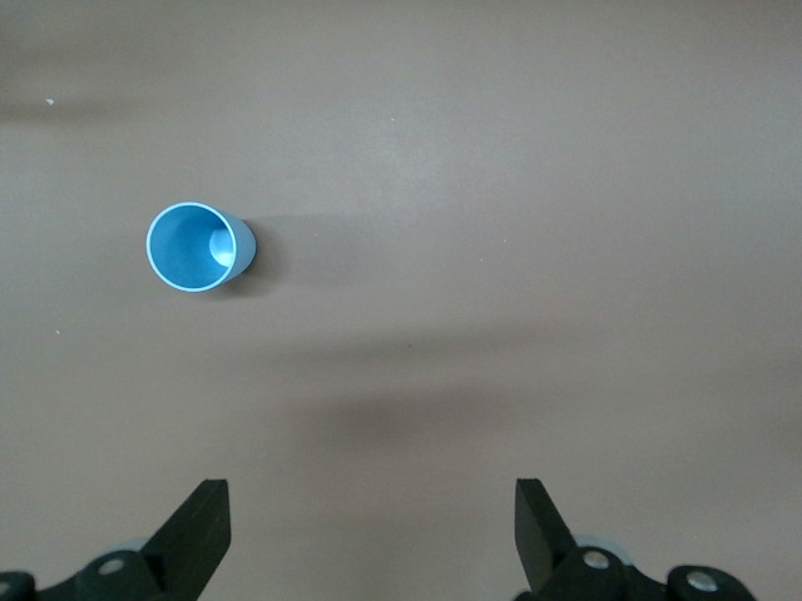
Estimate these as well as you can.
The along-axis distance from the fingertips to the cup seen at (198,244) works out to 0.352 meters.
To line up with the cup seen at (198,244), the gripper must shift left.
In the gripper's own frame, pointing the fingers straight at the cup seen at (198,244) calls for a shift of 0.207 meters left and 0.096 meters up.
